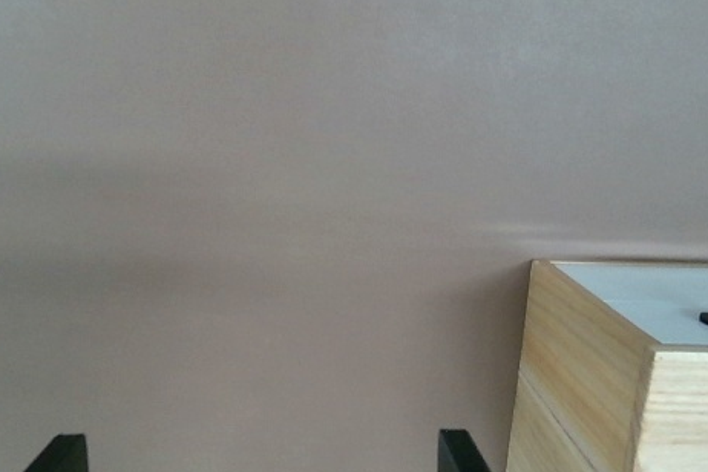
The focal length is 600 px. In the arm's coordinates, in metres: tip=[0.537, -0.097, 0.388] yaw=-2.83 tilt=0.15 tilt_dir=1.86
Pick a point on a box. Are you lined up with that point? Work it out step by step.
Box: pixel (652, 414)
Where the gripper would land: (293, 185)
Error right in the picture ~ 0.228 m
Error up in the picture ~ -0.114 m
Picture right, in the arm's axes = (cos(yaw), sin(yaw)) = (cos(-2.83), sin(-2.83)) = (-0.952, -0.307)
Picture up, in the arm's axes = (-sin(yaw), cos(yaw)) = (0.307, -0.952)
Move = error right * picture right + error up * picture up = 0.228 * (-0.952, -0.307) + (-0.114) * (0.307, -0.952) = (-0.252, 0.039) m
New position = tip + move = (0.537, -0.097) + (-0.252, 0.039) = (0.285, -0.058) m
Length of the move = sqrt((-0.252)**2 + 0.039**2) = 0.255 m
Lined up (within 0.02 m)? 0.255 >= 0.02, so no
